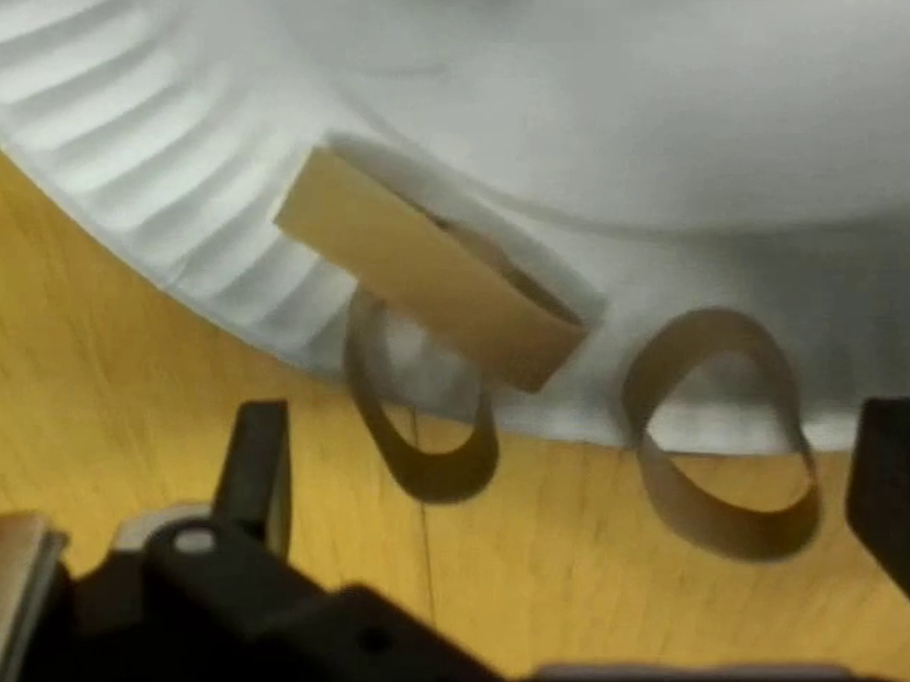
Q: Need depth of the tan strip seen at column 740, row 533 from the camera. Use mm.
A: 189
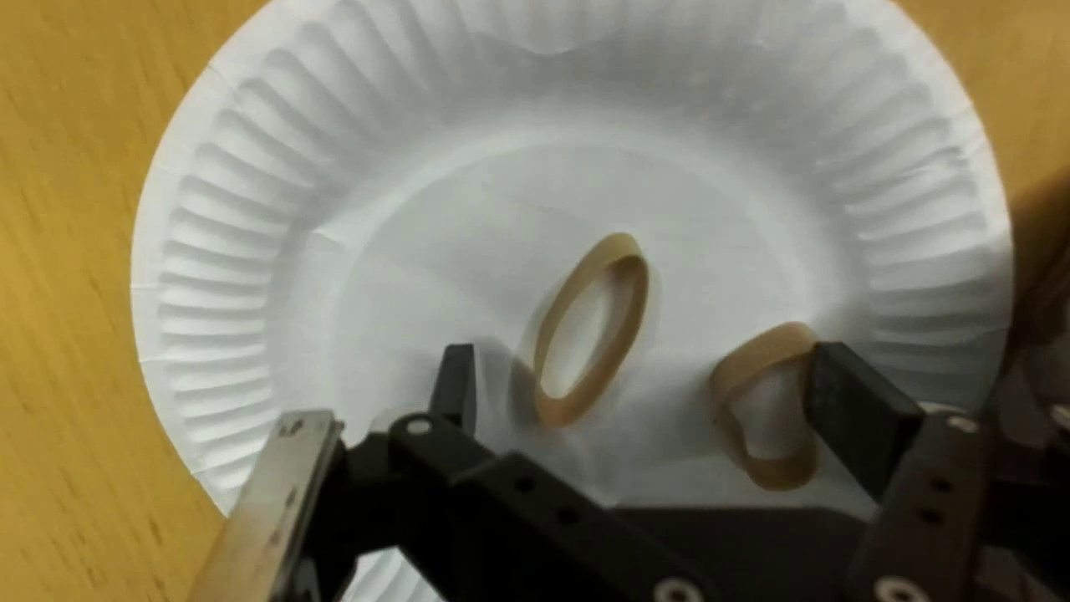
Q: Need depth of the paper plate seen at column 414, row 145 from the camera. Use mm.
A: 150
